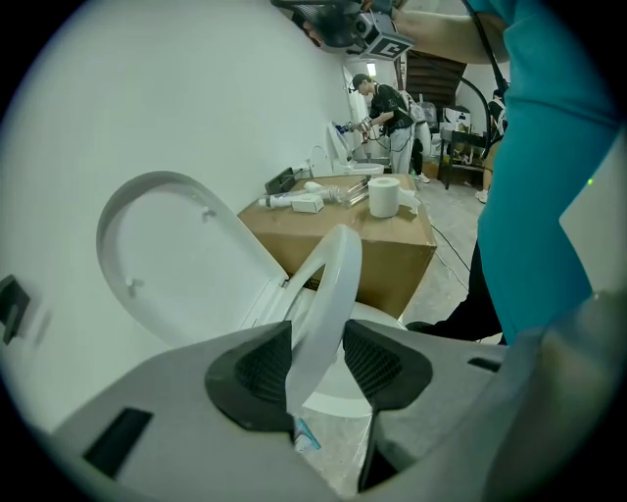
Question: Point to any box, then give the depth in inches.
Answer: <392, 240>, 13.3 in

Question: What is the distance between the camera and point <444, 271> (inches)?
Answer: Around 33.8 in

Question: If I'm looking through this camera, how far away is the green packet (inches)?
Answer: Not in frame

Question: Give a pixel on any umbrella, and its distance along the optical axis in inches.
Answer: No umbrella in view

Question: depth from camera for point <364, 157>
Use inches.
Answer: Around 83.5 in

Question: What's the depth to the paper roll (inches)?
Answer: Around 15.5 in

